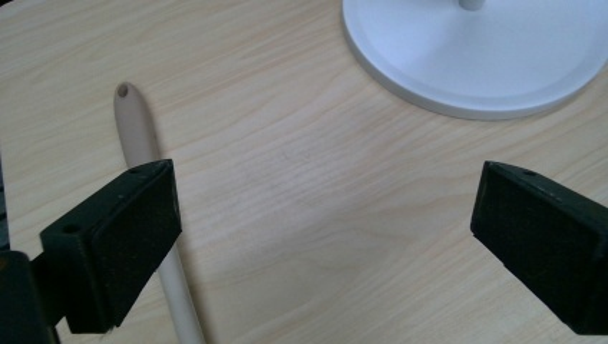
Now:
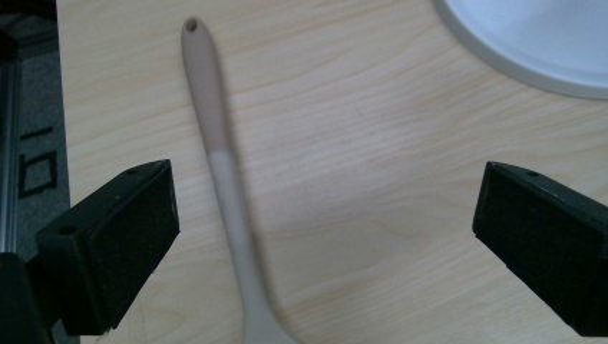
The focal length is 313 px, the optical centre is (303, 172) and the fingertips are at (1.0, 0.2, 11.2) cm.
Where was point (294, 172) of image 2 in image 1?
[229, 221]
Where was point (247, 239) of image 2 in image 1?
[185, 294]
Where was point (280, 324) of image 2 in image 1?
out of view
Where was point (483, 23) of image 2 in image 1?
[390, 61]
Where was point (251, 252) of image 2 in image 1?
[189, 306]
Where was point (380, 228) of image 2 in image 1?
[311, 265]
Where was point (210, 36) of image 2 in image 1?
[142, 98]
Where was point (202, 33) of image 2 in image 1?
[134, 96]
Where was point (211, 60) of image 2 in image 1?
[143, 122]
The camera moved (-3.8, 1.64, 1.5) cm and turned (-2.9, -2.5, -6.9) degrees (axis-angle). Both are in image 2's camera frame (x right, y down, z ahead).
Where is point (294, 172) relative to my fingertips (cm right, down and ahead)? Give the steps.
Same point in image 1: (229, 221)
Lens distortion: small
Corrected for the turn = (229, 221) rotated by (2.9, 2.5, 6.9) degrees = (239, 196)
Disparity in x = 239 - 294 = -55 px
Pixels from centre = 239 - 303 = -64 px
Depth = (focal length * move right - pixels from centre * move ahead) / disparity = (313 * (-3.8) - (-64) * 1.5) / (-55) = (-1189.4 - (-96)) / (-55) = -1093.4 / (-55) = 19.9 cm
Right of the camera = (x - centre x) * depth / focal length = (294 - 303) * 19.9 / 313 = -0.6 cm
Down from the camera = (y - centre y) * depth / focal length = (172 - 172) * 19.9 / 313 = 0.0 cm
From the fingertips = (right, down, depth) - fingertips = (-0.6, 0.0, 19.9) - (1.0, 0.2, 11.2) = (-1.6, -0.2, 8.7) cm
Between the fingers? no
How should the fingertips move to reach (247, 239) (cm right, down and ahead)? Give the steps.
Same point in image 1: (185, 294)
Lens distortion: small
Corrected for the turn = (185, 294) rotated by (2.9, 2.5, 6.9) degrees = (190, 261)
Disparity in x = 190 - 247 = -57 px
Pixels from centre = 190 - 303 = -113 px
Depth = (focal length * move right - pixels from centre * move ahead) / disparity = (313 * (-3.8) - (-113) * 1.5) / (-57) = (-1189.4 - (-169.5)) / (-57) = -1019.9 / (-57) = 17.9 cm
Right of the camera = (x - centre x) * depth / focal length = (247 - 303) * 17.9 / 313 = -3.2 cm
Down from the camera = (y - centre y) * depth / focal length = (239 - 172) * 17.9 / 313 = 3.8 cm
From the fingertips = (right, down, depth) - fingertips = (-3.2, 3.8, 17.9) - (1.0, 0.2, 11.2) = (-4.2, 3.6, 6.7) cm
Between the fingers? no
